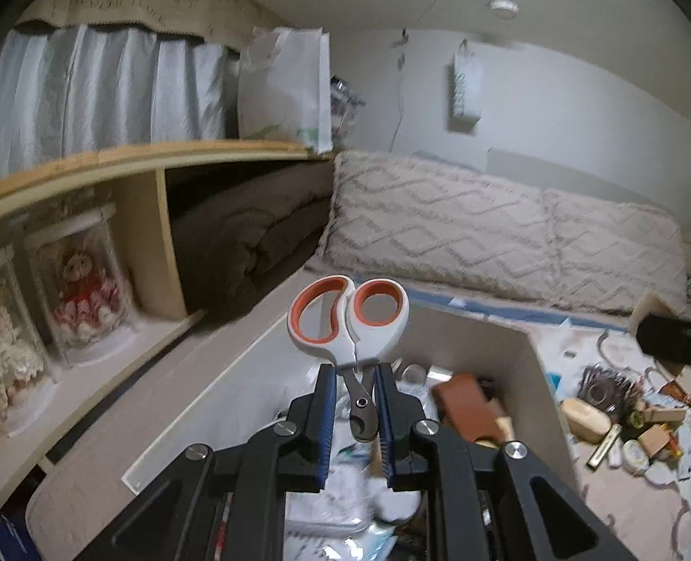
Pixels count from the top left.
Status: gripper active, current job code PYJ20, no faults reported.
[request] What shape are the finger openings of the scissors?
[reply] Rounded ovals
[request] What's the camera's distance to the brown leather case @ (465, 405)?
[reply] 262 millimeters.
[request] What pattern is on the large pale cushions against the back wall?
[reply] Raised zigzag and diamond lines
[request] Need depth of point (513, 420) from the camera.
[reply] 255 millimeters.
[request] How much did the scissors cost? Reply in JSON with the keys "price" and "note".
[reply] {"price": null, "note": "The photo can't show what the scissors cost."}
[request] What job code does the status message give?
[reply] PYJ20
